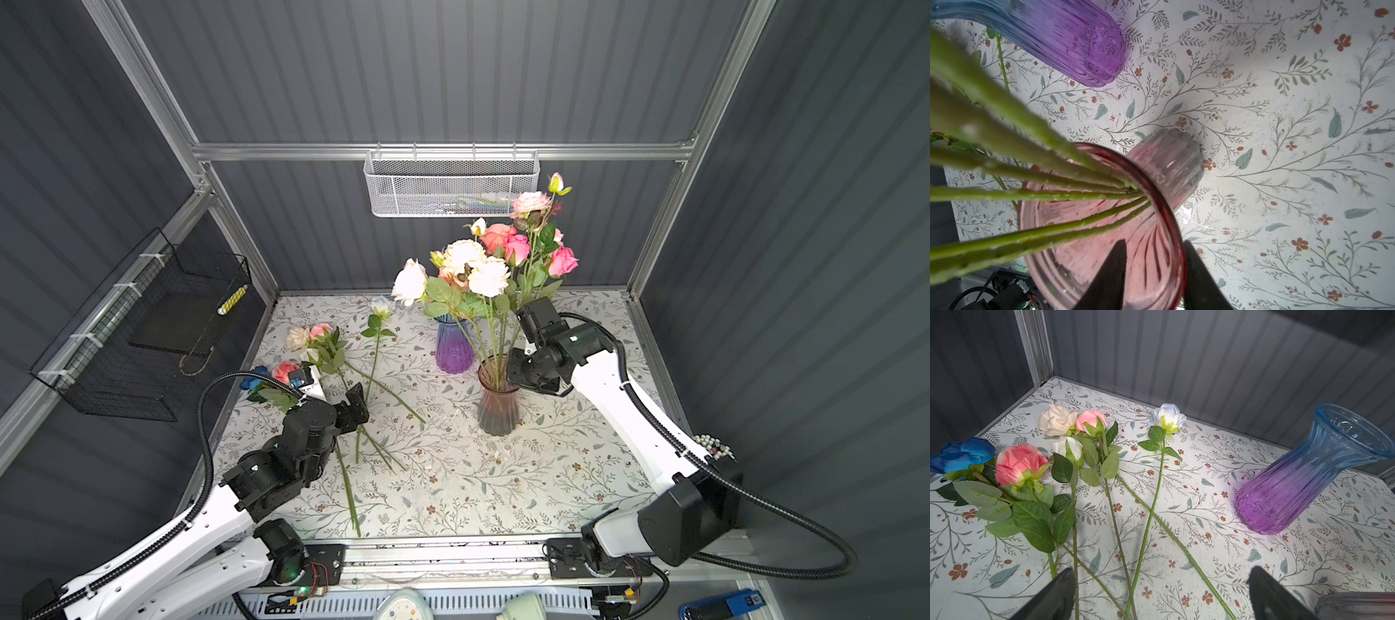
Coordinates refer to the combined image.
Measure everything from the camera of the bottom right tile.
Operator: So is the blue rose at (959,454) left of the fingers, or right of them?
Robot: left
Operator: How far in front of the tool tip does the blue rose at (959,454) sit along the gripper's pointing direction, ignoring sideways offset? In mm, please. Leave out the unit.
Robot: 186
